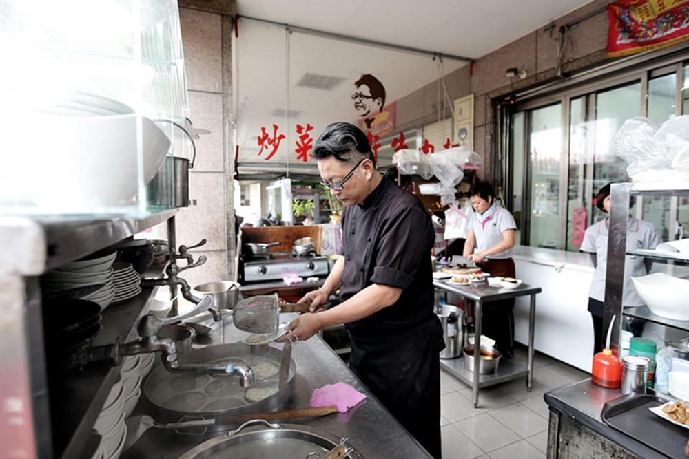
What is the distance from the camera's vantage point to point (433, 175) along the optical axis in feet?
15.6

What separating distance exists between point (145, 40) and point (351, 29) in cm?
369

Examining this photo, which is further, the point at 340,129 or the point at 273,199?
the point at 273,199

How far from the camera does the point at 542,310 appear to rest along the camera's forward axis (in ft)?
12.7

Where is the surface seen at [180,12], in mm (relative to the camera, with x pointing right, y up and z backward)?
(-1465, 1941, -3270)

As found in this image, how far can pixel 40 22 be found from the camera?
899 millimetres

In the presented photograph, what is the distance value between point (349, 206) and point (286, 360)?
97 cm

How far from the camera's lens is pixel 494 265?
3.91 m

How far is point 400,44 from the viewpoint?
14.9ft

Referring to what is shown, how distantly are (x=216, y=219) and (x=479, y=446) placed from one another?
2.88 metres

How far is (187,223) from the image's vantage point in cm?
345

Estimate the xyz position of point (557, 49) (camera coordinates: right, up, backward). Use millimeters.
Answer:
(2292, 1940, -3941)

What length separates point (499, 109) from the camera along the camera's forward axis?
4785 mm

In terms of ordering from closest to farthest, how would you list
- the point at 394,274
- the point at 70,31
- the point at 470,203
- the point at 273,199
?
the point at 70,31, the point at 394,274, the point at 470,203, the point at 273,199

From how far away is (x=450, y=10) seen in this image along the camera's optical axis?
3738 mm

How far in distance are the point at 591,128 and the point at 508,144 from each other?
3.26ft

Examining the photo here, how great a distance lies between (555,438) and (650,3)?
360 centimetres

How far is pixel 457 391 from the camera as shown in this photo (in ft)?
10.9

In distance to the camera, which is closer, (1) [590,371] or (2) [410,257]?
(2) [410,257]

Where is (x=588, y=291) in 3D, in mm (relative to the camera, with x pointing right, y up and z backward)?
(2271, -578, -3420)

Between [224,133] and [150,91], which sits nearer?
[150,91]

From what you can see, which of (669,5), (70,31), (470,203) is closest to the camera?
(70,31)

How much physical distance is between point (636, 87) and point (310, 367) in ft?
13.4
